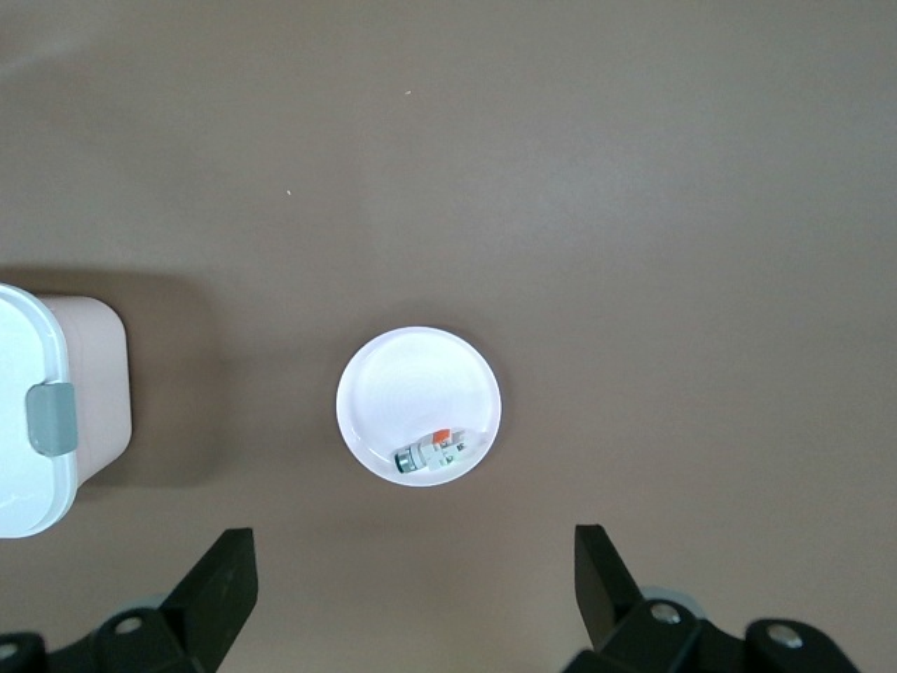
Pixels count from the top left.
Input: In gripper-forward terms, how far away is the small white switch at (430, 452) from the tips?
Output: 42.2 cm
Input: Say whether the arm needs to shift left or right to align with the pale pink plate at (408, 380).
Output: Left
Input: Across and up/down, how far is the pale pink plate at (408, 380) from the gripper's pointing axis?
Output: Left by 3.4 cm, then down by 3.9 cm
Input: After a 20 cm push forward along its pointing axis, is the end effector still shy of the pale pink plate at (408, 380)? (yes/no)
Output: Yes
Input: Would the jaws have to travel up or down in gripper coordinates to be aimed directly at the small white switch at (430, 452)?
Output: Down
